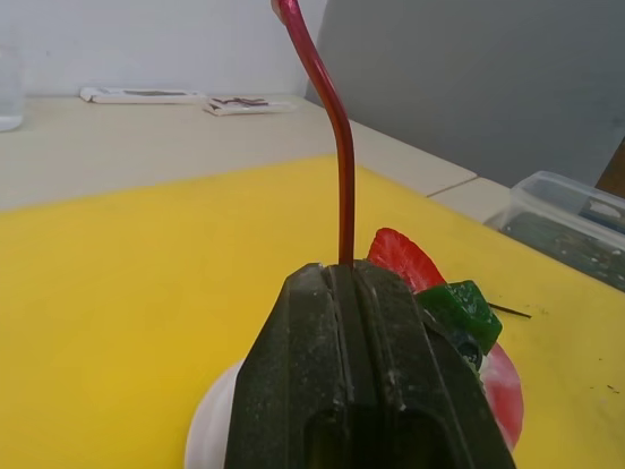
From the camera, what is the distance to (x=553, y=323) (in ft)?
1.040

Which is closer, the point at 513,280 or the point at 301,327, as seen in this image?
the point at 301,327

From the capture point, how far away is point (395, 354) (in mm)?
62

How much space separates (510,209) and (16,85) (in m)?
0.492

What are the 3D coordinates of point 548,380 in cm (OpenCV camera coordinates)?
(13.6, 8.4, 26.0)

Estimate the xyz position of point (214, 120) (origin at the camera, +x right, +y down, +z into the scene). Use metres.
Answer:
(-0.131, -0.151, 0.593)

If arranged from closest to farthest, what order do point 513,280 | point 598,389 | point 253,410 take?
point 253,410
point 598,389
point 513,280

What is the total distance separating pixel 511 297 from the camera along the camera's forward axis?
0.336m

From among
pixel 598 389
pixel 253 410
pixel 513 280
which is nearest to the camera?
pixel 253 410

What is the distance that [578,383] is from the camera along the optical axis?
26.3cm

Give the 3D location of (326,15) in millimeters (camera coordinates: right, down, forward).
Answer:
(24, -395, 809)

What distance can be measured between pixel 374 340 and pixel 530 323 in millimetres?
286

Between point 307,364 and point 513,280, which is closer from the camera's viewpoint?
point 307,364

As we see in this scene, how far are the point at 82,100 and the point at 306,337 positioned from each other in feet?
1.895

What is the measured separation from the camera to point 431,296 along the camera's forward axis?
13.0 cm

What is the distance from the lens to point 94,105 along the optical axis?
53.2 centimetres

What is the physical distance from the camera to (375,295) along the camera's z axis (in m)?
0.072

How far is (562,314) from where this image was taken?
1.089ft

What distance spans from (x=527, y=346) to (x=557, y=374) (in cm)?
2.4

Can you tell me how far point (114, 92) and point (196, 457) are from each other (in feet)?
1.686

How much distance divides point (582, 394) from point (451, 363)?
0.244 metres

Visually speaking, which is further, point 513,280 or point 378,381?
point 513,280

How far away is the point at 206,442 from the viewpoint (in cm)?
16.3
